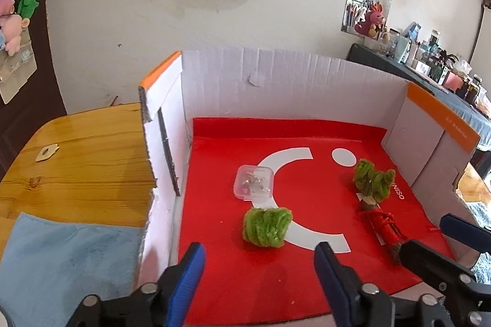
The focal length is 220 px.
If the robot picked up the green fuzzy ball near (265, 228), it would carry it to the cardboard box near (431, 145) by moving it to the right in the frame.
For the green fuzzy ball versus the cardboard box near (431, 145) in the camera frame, the vertical direction is down.
